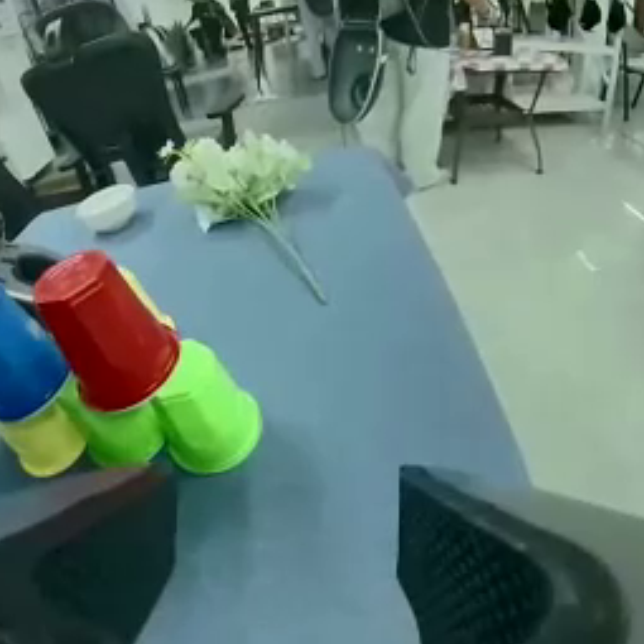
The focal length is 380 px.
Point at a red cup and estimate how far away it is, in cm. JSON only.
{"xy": [112, 339], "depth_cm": 19.5}
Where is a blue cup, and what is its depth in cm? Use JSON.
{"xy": [3, 352], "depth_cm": 20.9}
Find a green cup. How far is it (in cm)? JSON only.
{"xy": [213, 420], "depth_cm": 23.3}
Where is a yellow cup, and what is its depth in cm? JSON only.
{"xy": [44, 443], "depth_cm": 25.4}
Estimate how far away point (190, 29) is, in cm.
371.6
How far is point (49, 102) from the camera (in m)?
1.016
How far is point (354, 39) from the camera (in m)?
1.483
